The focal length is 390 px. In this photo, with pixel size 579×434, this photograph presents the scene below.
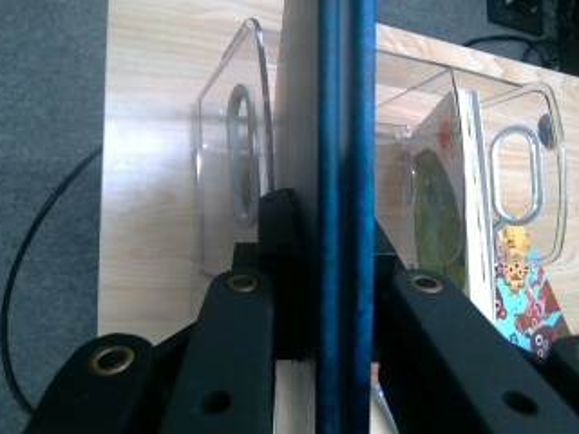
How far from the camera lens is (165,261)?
31.2cm

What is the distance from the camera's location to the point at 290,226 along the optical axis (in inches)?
3.85

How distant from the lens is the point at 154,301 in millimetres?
307

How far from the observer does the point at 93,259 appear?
85.9 centimetres

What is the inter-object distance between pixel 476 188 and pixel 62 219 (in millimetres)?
841

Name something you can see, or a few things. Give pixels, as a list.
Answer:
- clear acrylic rack (248, 154)

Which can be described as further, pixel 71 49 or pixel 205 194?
pixel 71 49

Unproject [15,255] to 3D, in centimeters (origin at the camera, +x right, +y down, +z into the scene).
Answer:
(-58.0, 8.2, 79.6)

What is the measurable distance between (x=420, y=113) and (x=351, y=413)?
41.9 cm

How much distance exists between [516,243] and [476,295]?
23.9 centimetres

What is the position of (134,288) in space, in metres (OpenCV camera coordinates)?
(-0.121, 0.056, 0.302)

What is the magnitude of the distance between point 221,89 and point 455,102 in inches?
7.19

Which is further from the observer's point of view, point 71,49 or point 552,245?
point 71,49

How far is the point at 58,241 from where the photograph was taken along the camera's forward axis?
833 mm

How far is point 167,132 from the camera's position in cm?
31.9

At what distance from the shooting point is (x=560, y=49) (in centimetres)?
154.8

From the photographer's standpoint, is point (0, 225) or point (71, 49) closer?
point (0, 225)

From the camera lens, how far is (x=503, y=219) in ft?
1.106
